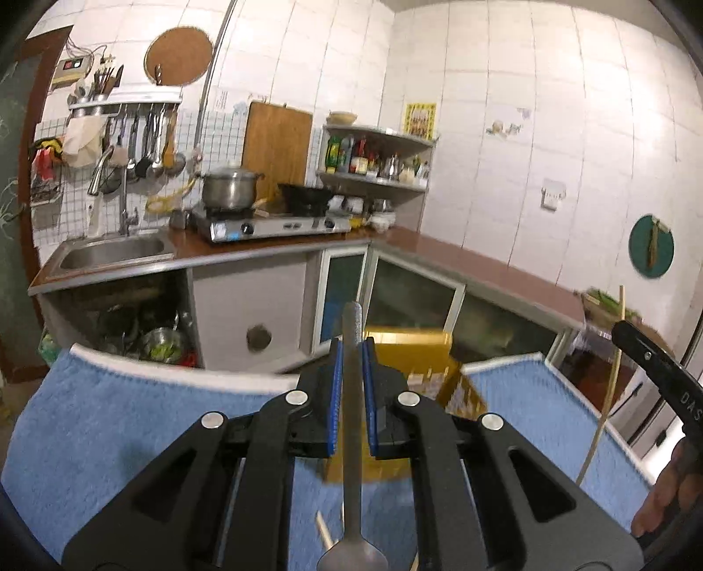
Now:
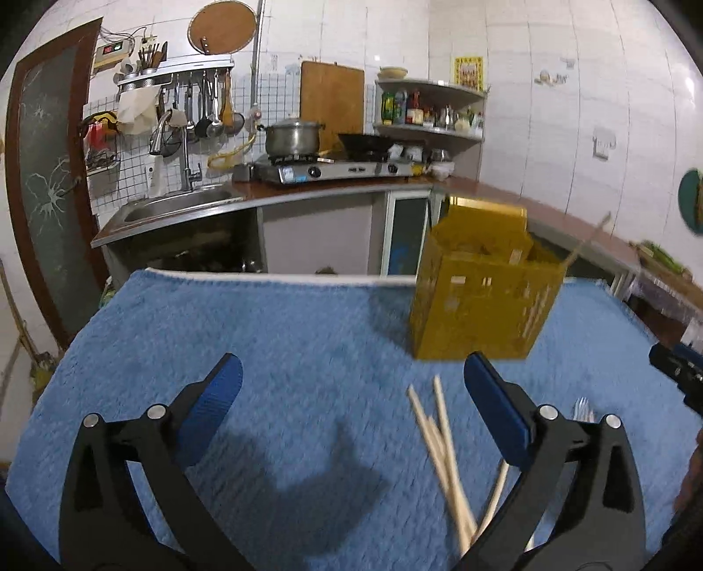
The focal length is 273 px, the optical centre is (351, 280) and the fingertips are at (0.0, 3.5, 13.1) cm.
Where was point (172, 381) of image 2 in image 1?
[107, 487]
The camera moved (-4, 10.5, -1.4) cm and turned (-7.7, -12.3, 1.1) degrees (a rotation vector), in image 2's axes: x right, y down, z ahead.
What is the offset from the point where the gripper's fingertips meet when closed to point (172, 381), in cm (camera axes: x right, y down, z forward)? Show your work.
In image 1: (107, 487)
Lens distortion: too large to triangulate
Estimated depth ≈ 22.6 cm
Right of the camera ≈ -18.7 cm
Down from the camera ≈ 10.6 cm
Offset = (right, down, depth) − fingertips = (-18.7, 10.6, 22.6) − (0.0, 3.5, 13.1) = (-18.7, 7.1, 9.5) cm
Between the fingers? no
